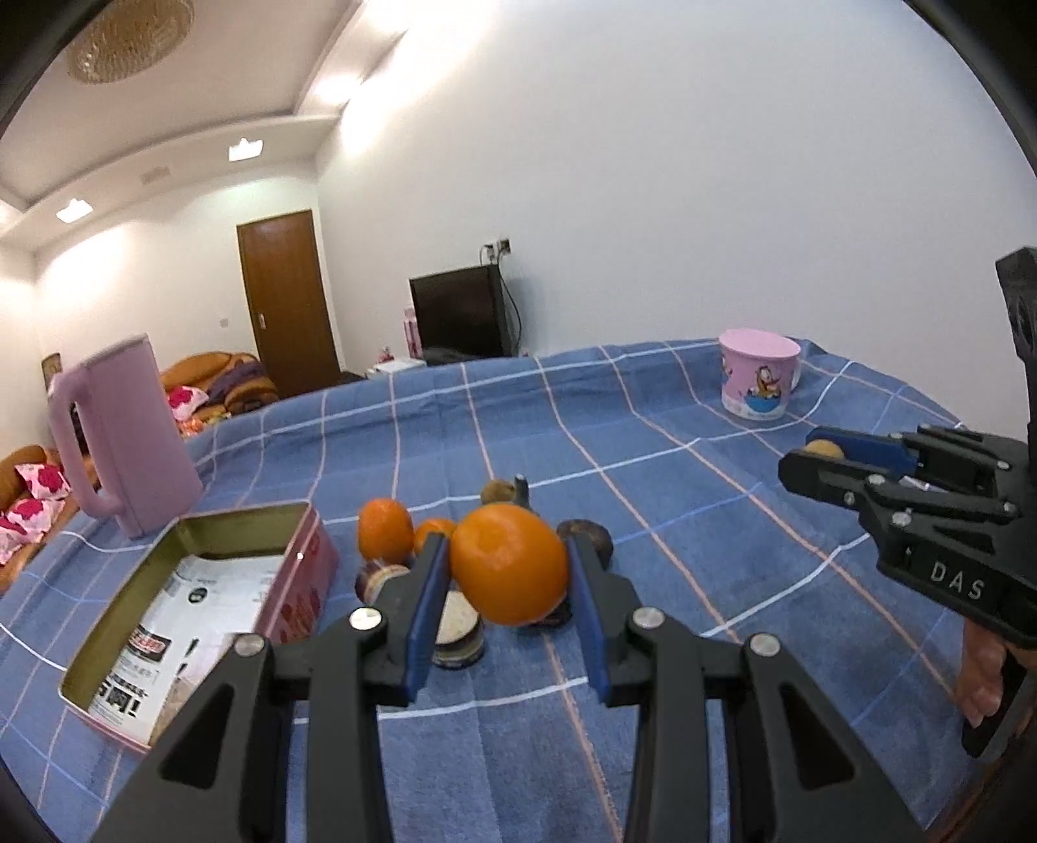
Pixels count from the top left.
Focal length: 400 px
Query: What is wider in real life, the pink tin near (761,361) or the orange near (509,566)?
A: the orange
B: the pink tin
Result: B: the pink tin
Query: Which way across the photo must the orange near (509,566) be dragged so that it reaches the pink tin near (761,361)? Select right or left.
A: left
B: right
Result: B: right
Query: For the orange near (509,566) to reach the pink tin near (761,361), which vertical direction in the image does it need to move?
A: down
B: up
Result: B: up
